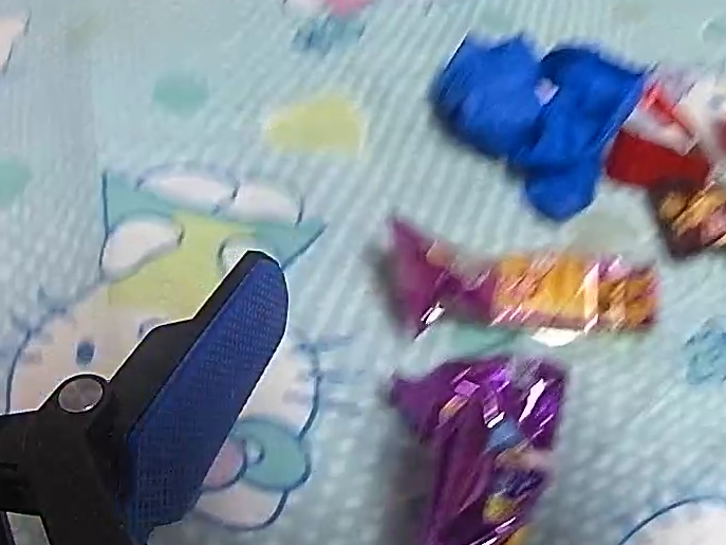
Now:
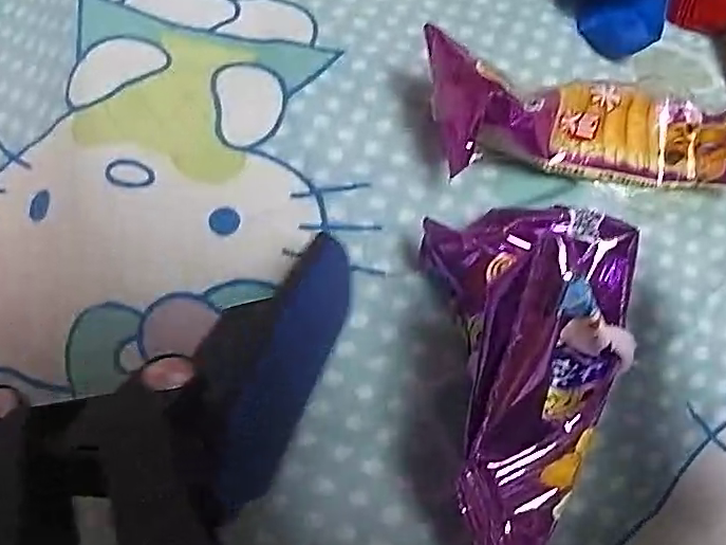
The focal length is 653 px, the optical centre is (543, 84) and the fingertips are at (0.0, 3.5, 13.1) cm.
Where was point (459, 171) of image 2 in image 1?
[423, 329]
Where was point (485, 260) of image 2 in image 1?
[442, 402]
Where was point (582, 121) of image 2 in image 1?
[521, 285]
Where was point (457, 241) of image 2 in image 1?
[419, 388]
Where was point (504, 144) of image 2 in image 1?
[458, 307]
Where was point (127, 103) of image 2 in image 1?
[150, 274]
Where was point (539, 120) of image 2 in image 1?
[484, 289]
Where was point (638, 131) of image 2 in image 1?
[571, 288]
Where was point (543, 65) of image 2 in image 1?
[491, 234]
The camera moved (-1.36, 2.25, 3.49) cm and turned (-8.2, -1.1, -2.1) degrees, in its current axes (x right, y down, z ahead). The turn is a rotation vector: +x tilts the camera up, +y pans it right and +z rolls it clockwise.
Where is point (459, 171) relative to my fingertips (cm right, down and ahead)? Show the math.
Match in image 1: (423, 329)
Lens distortion: too large to triangulate
Depth by eye: about 13.8 cm
Right of the camera = (x - centre x) * depth / focal length = (459 - 543) * 13.8 / 653 = -1.8 cm
Down from the camera = (y - centre y) * depth / focal length = (171 - 84) * 13.8 / 653 = 1.8 cm
From the fingertips = (right, down, depth) - fingertips = (-1.8, 1.8, 13.8) - (0.0, 3.5, 13.1) = (-1.8, -1.7, 0.7) cm
Would the fingertips close on that exact spot? maybe
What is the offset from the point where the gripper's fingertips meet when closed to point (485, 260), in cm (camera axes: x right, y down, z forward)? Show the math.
Match in image 1: (442, 402)
Lens distortion: too large to triangulate
Depth by eye: about 11.9 cm
Right of the camera = (x - centre x) * depth / focal length = (485 - 543) * 11.9 / 653 = -1.1 cm
Down from the camera = (y - centre y) * depth / focal length = (260 - 84) * 11.9 / 653 = 3.2 cm
From the fingertips = (right, down, depth) - fingertips = (-1.1, 3.2, 11.9) - (0.0, 3.5, 13.1) = (-1.1, -0.3, -1.2) cm
Would the fingertips close on that exact spot? yes
